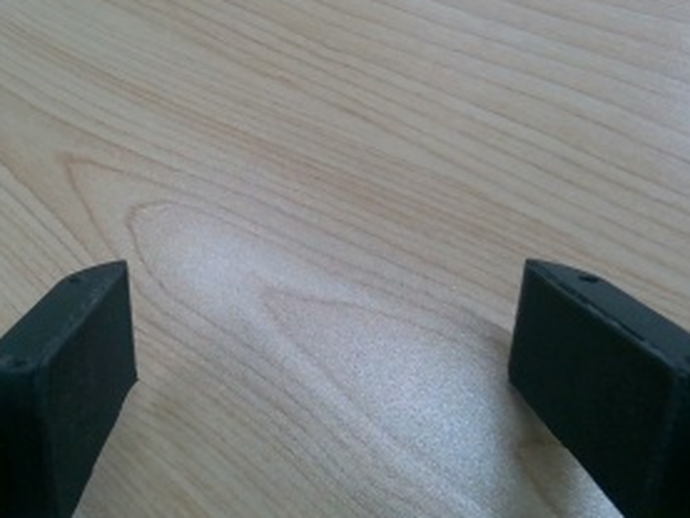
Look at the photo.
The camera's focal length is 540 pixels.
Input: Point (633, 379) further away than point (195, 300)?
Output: No.
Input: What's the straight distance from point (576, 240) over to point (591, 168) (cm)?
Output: Approx. 2.2 cm.
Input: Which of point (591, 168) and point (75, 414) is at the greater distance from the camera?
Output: Point (591, 168).
